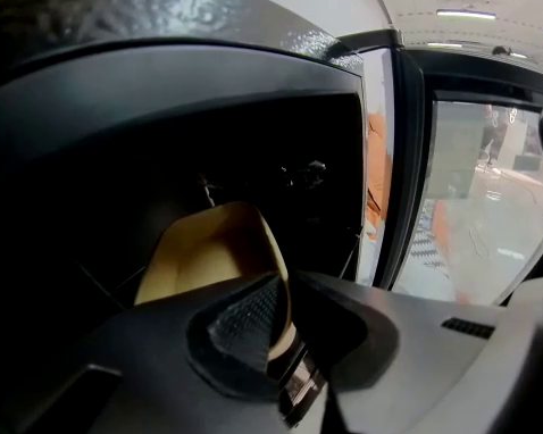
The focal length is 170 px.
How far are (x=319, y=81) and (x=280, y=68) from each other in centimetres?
3.3

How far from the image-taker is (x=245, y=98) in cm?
4.8

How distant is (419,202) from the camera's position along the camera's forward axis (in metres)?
0.145

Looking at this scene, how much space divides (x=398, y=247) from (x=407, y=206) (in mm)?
58

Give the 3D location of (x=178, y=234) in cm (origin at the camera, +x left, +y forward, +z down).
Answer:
(10.2, 18.1, 2.2)

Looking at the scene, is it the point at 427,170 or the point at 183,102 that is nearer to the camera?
the point at 183,102

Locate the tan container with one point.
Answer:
[205,251]

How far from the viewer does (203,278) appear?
0.541 ft

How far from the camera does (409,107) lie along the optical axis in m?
0.093

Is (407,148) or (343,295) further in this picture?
(407,148)

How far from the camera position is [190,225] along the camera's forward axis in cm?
18.4

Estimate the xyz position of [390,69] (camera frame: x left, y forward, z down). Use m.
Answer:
(-0.090, 0.083, -0.108)

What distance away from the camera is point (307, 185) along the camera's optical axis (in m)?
0.183

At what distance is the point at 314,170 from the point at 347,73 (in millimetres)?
98

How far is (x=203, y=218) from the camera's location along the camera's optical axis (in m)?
0.185

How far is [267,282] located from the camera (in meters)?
0.095

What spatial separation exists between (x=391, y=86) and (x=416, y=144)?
53 mm
